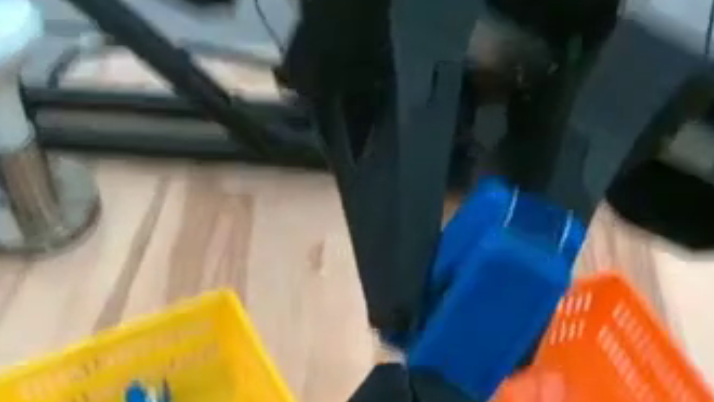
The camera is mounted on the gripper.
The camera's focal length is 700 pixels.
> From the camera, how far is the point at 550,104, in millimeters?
154mm
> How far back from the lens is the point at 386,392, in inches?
3.6in
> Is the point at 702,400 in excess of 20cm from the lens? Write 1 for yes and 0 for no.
1
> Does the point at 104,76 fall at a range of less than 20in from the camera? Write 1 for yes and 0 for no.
0
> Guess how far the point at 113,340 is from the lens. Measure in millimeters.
408mm
